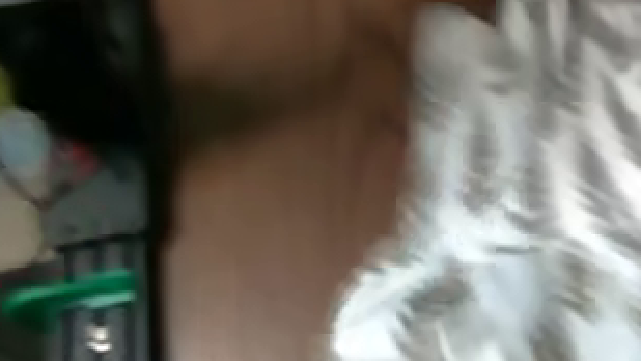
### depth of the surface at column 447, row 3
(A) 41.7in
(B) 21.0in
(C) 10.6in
B

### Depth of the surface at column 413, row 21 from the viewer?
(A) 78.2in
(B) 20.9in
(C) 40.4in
B

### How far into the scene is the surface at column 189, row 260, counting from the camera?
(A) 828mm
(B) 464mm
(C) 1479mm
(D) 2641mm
B

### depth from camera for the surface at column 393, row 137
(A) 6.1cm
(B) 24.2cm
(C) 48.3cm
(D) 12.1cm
C

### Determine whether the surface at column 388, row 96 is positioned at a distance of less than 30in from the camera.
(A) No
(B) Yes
B

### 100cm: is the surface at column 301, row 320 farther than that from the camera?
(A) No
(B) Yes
A

